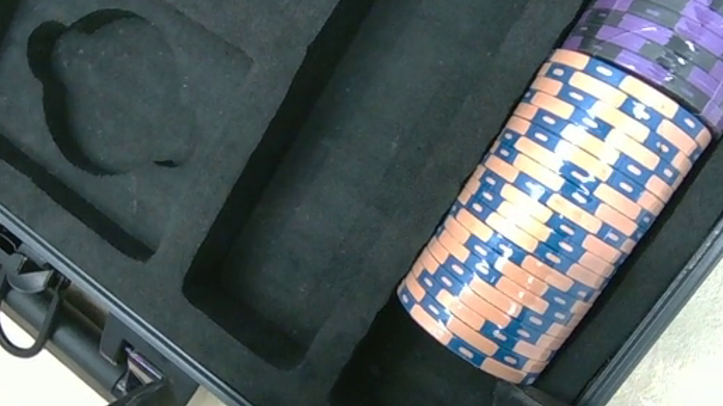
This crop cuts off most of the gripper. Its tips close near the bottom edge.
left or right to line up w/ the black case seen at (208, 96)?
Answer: I'm going with left.
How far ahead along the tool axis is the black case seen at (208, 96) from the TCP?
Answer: 7.6 cm ahead.
